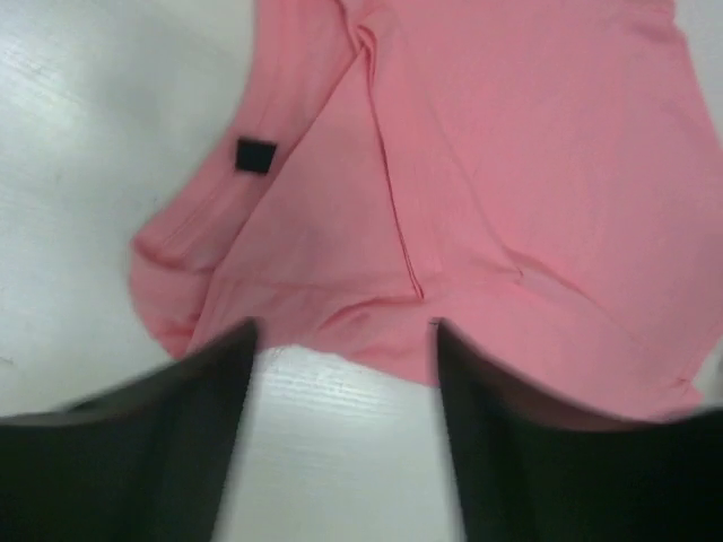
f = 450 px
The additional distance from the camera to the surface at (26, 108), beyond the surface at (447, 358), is 6.8 centimeters.
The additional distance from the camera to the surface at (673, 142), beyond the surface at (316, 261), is 11.1 centimeters.
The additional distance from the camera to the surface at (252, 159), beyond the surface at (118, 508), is 15.5 centimeters.
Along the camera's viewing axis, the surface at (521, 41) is 26.8 centimeters out.
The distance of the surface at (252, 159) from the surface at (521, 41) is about 18.0 centimeters.
